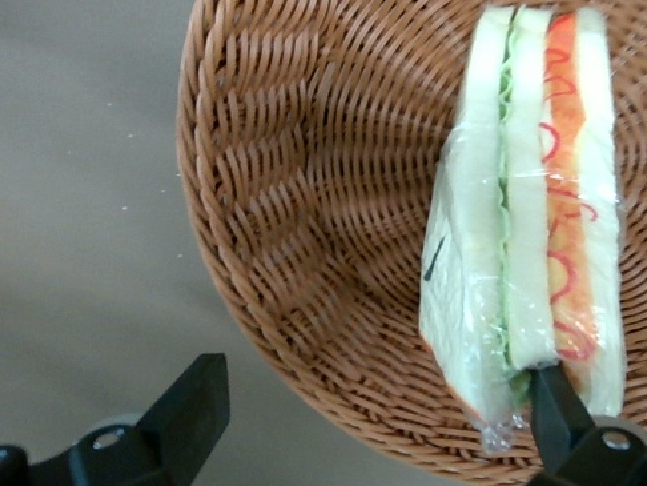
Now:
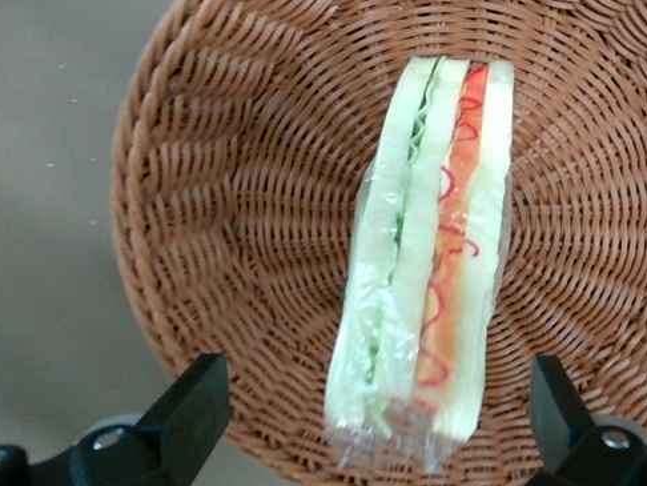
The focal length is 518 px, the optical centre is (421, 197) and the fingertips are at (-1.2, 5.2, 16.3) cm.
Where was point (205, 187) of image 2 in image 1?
[280, 186]
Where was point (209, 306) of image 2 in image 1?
[317, 311]
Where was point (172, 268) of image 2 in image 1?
[269, 278]
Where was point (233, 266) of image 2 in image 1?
[329, 265]
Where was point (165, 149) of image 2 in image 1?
[231, 153]
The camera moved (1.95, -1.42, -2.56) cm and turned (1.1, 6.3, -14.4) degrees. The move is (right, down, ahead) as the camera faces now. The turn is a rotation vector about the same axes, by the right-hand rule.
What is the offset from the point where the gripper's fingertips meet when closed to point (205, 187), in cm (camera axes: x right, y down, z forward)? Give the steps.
Match in image 1: (280, 186)
Lens distortion: small
Corrected for the turn = (280, 186) rotated by (-1.1, -6.3, 14.4) degrees = (224, 152)
Disparity in y = 152 - 187 = -35 px
Pixels from centre = 152 - 197 = -45 px
Depth = (focal length * move down - pixels from centre * move ahead) / disparity = (518 * (-1.42) - (-45) * (-2.56)) / (-35) = (-735.56 - 115.2) / (-35) = -850.76 / (-35) = 24.3 cm
Right of the camera = (x - centre x) * depth / focal length = (205 - 421) * 24.3 / 518 = -10.1 cm
Down from the camera = (y - centre y) * depth / focal length = (187 - 197) * 24.3 / 518 = -0.5 cm
From the fingertips = (right, down, depth) - fingertips = (-10.1, -0.5, 24.3) - (-1.2, 5.2, 16.3) = (-8.9, -5.7, 8.0) cm
Between the fingers? no
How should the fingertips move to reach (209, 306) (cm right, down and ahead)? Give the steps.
Match in image 1: (317, 311)
Lens distortion: small
Corrected for the turn = (317, 311) rotated by (-1.1, -6.3, 14.4) degrees = (229, 287)
Disparity in x = 229 - 209 = 20 px
Pixels from centre = 229 - 421 = -192 px
Depth = (focal length * move right - pixels from centre * move ahead) / disparity = (518 * 1.95 - (-192) * (-2.56)) / 20 = (1010.1 - 491.52) / 20 = 518.58 / 20 = 25.9 cm
Right of the camera = (x - centre x) * depth / focal length = (209 - 421) * 25.9 / 518 = -10.6 cm
Down from the camera = (y - centre y) * depth / focal length = (306 - 197) * 25.9 / 518 = 5.5 cm
From the fingertips = (right, down, depth) - fingertips = (-10.6, 5.5, 25.9) - (-1.2, 5.2, 16.3) = (-9.4, 0.3, 9.6) cm
Between the fingers? no
